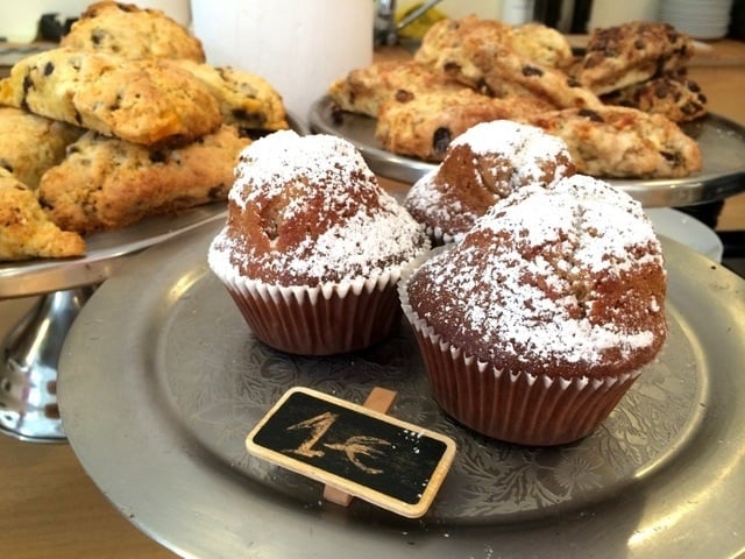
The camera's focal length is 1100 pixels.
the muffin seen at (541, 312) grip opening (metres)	0.08
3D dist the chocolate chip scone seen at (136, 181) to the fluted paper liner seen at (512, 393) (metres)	0.19
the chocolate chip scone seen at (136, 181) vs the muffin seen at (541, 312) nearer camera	muffin
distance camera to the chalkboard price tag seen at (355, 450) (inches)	13
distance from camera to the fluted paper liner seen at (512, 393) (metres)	0.33
